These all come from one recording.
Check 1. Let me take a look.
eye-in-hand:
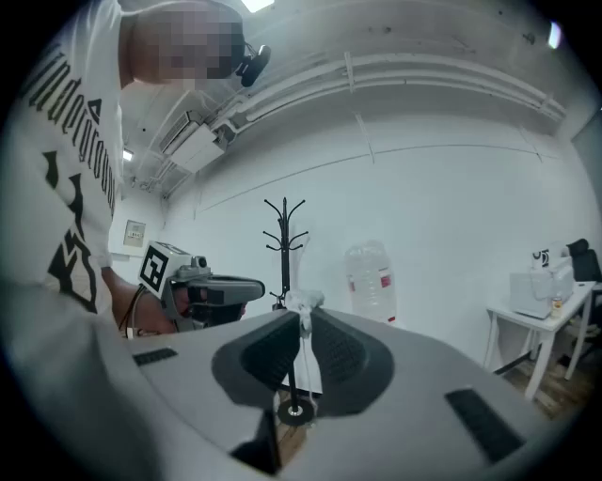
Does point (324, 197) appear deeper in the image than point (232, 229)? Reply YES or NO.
NO
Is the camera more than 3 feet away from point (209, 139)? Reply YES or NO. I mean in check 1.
YES
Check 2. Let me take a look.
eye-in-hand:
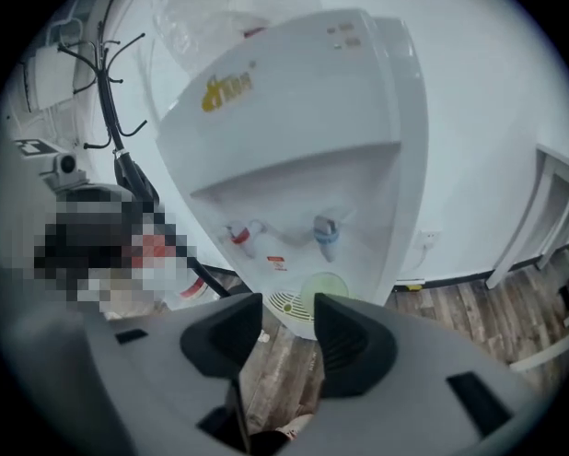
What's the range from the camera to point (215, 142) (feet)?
0.4
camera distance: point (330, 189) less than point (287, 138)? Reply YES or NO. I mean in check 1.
YES
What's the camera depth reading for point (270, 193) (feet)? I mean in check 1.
4.8
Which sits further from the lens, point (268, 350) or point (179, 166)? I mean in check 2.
point (268, 350)
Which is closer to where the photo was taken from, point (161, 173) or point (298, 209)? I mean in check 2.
point (298, 209)
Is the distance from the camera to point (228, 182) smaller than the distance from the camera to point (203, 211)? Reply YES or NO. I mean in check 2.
YES
